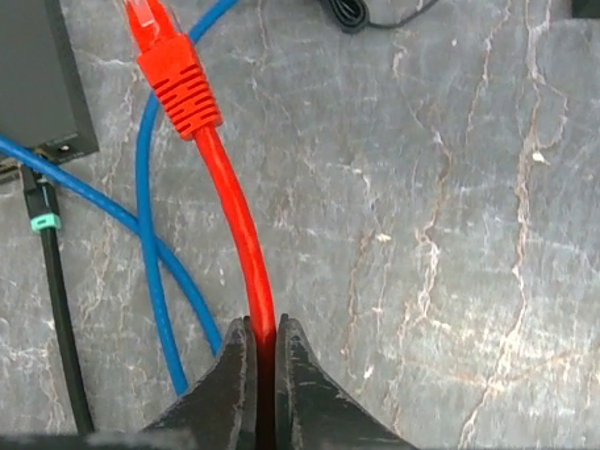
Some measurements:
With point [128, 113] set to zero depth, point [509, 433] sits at -46 mm.
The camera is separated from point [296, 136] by 272 mm.
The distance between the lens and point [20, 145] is 247 mm.
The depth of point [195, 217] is 264 mm.
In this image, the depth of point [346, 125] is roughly 272 mm.
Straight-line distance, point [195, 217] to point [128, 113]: 64 mm.
